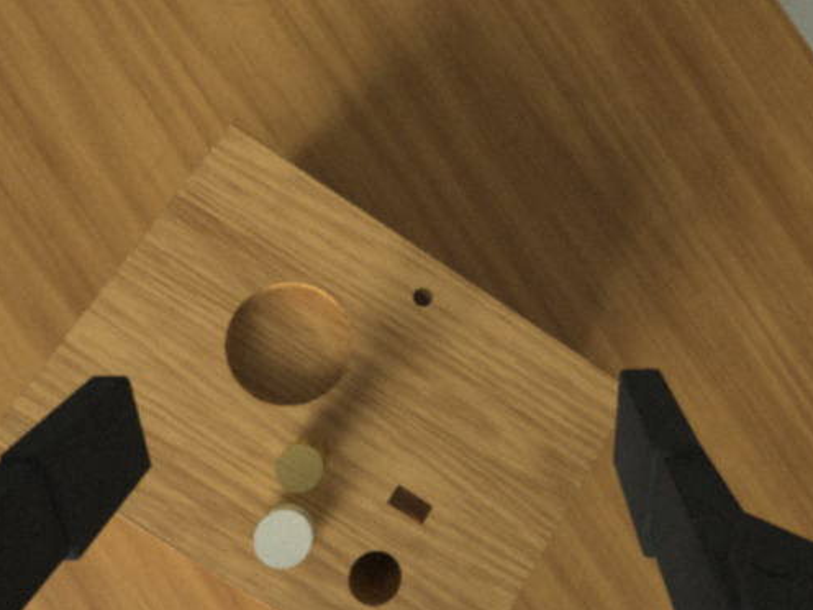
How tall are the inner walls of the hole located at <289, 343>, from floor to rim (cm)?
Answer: 0.8 centimetres.
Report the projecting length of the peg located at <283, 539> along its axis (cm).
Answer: 0.9 centimetres.
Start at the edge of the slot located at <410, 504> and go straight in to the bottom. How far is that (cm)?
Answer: 0.7 centimetres.
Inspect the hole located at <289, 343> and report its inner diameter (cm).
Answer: 3.8 centimetres.
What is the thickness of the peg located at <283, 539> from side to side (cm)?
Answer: 1.6 centimetres.
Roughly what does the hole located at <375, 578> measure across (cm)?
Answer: 1.6 centimetres.
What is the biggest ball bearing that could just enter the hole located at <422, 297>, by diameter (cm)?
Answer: 0.6 centimetres.
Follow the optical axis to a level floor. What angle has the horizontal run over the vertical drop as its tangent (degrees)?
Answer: 7°.
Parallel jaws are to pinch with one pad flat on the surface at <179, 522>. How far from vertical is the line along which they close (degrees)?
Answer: 0°.
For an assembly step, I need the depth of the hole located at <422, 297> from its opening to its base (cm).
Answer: 1.2 centimetres.
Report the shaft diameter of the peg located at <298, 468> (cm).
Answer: 1.2 centimetres.
